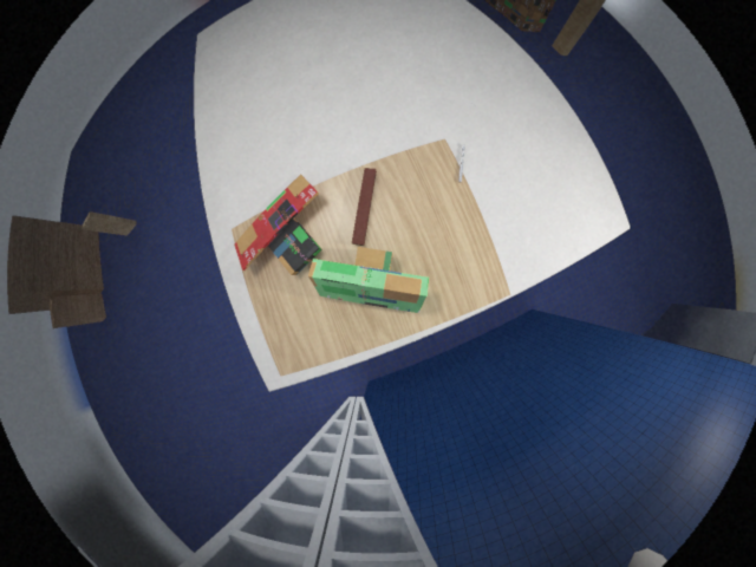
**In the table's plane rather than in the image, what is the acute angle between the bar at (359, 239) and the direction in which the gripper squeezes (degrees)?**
around 82 deg

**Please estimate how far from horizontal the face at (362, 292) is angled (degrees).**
around 64 deg

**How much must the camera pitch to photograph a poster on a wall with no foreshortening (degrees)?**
around 85 deg

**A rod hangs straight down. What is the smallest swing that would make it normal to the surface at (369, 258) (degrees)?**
around 0 deg

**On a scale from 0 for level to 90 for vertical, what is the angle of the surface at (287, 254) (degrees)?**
around 0 deg

